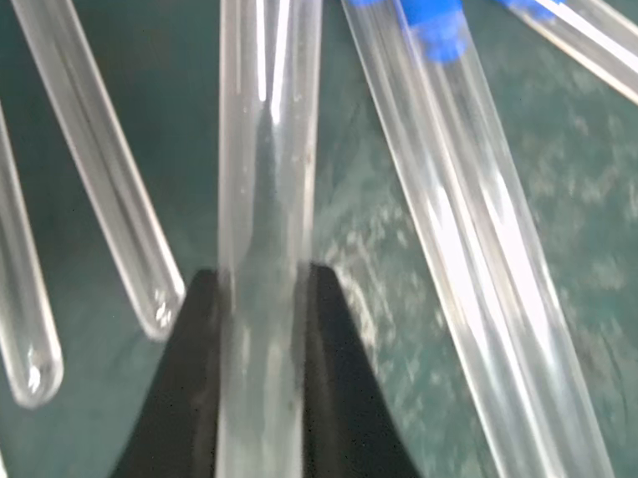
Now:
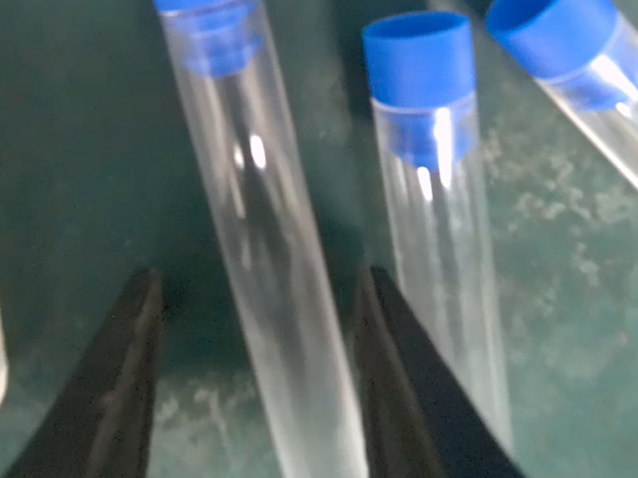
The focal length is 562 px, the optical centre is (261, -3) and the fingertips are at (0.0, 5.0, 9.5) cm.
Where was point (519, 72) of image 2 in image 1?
[496, 3]
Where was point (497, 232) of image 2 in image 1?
[508, 103]
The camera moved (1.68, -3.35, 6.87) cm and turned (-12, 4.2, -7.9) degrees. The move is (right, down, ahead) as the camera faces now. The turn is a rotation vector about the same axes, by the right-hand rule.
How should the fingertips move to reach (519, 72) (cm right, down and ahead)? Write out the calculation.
Match in image 1: (496, 3)
Lens distortion: small
With the camera's turn undone = (496, 3) rotated by (12, -4.2, 7.9) degrees = (457, -85)
Disparity in y = -85 - 72 = -157 px
Pixels from centre = -85 - (-3) = -82 px
Depth = (focal length × move down - pixels from centre × move ahead) / disparity = (562 × (-3.35) - (-82) × 6.87) / (-157) = (-1882.7 - (-563.34)) / (-157) = -1319.36 / (-157) = 8.4 cm
Right of the camera = (x - centre x) × depth / focal length = (519 - 261) × 8.4 / 562 = 3.9 cm
Down from the camera = (y - centre y) × depth / focal length = (72 - (-3)) × 8.4 / 562 = 1.1 cm
Offset = (right, down, depth) - fingertips = (3.9, 1.1, 8.4) - (0.0, 5.0, 9.5) = (3.9, -3.9, -1.1) cm
Between the fingers? no
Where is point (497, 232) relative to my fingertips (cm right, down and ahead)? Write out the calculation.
Match in image 1: (508, 103)
Lens distortion: small
With the camera's turn undone = (508, 103) rotated by (12, -4.2, 7.9) degrees = (447, 12)
Disparity in y = 12 - 232 = -220 px
Pixels from centre = 12 - (-3) = 15 px
Depth = (focal length × move down - pixels from centre × move ahead) / disparity = (562 × (-3.35) - 15 × 6.87) / (-220) = (-1882.7 - 103.05) / (-220) = -1985.75 / (-220) = 9.0 cm
Right of the camera ≈ 3.8 cm
Down from the camera ≈ 3.5 cm
Offset = (right, down, depth) - fingertips = (3.8, 3.5, 9.0) - (0.0, 5.0, 9.5) = (3.8, -1.5, -0.5) cm
Between the fingers? maybe
